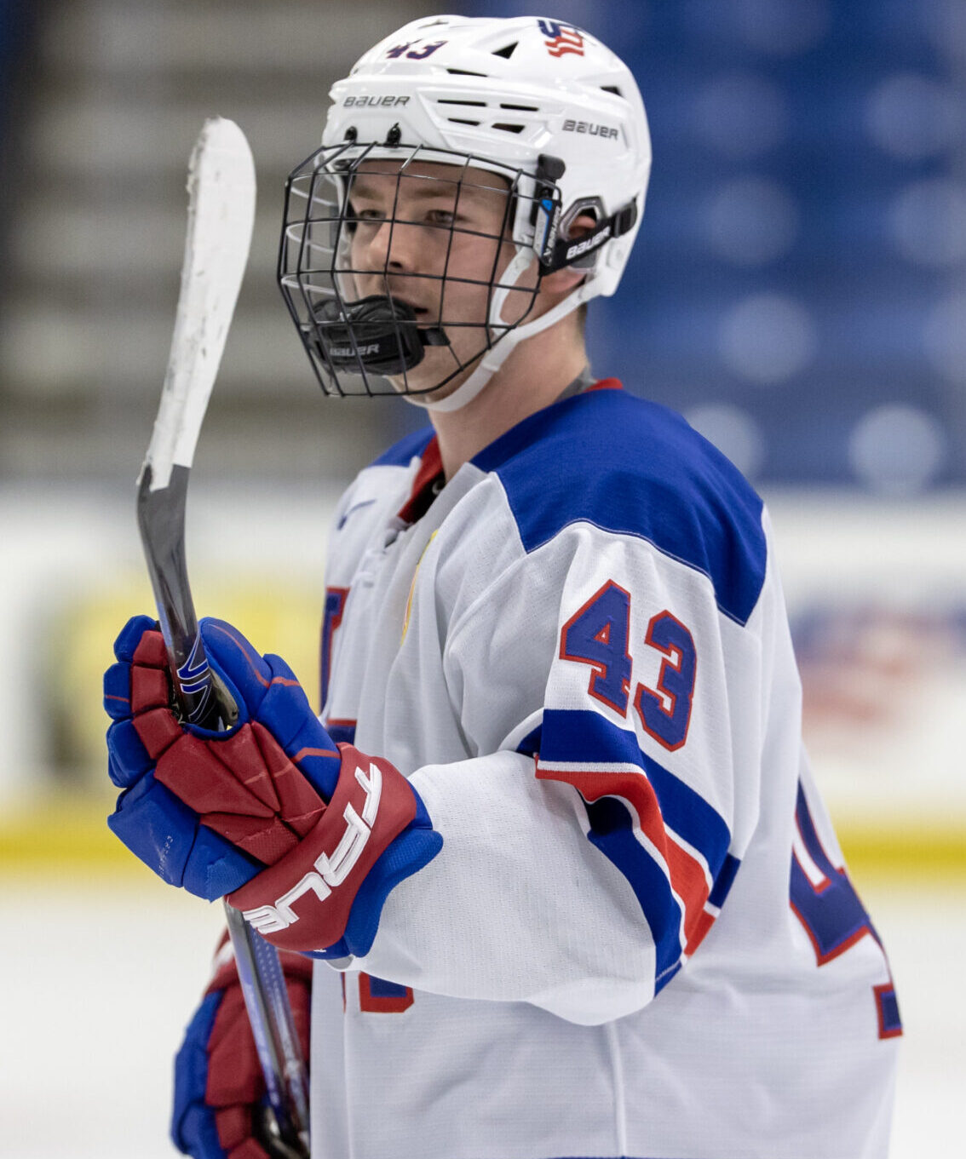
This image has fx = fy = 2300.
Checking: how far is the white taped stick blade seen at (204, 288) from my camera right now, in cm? About 146 centimetres
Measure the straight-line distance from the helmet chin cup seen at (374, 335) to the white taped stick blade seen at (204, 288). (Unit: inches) About 15 inches
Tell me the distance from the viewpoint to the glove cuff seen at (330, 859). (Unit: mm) About 1497 millimetres
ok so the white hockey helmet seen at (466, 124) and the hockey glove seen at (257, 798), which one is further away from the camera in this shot The white hockey helmet
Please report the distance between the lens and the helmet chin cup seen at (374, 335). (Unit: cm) About 184 centimetres
